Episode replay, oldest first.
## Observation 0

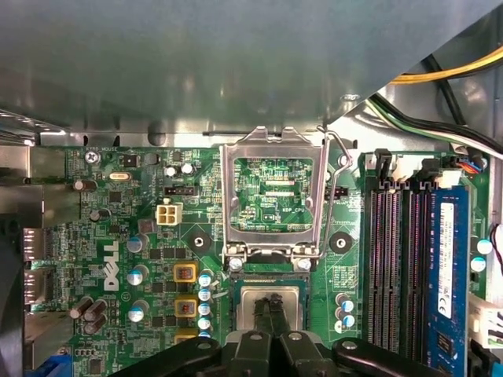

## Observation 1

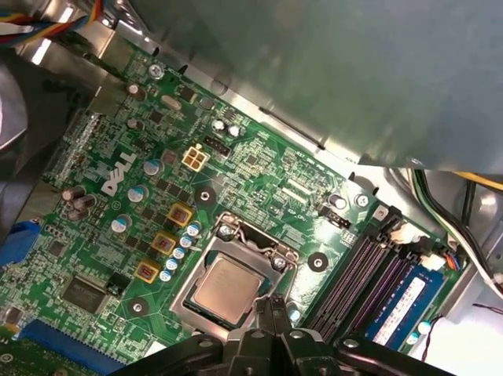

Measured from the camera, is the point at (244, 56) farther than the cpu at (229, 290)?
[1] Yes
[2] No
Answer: 2
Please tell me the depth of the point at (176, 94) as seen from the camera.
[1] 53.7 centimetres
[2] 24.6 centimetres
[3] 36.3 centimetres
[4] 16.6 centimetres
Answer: 4
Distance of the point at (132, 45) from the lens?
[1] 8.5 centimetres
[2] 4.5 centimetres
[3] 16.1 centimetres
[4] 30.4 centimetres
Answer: 3
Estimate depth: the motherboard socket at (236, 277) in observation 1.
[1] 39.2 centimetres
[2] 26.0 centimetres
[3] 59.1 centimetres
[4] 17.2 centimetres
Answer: 4
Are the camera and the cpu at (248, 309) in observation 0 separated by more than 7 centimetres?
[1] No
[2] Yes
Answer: 2
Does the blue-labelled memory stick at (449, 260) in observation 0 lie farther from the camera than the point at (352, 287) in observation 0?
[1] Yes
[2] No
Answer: 2
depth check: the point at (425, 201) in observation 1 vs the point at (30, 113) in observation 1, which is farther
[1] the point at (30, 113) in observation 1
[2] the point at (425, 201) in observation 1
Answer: 2
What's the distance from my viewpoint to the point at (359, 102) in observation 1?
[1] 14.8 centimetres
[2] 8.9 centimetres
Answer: 2
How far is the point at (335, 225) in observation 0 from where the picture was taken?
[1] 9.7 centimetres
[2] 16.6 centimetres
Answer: 2
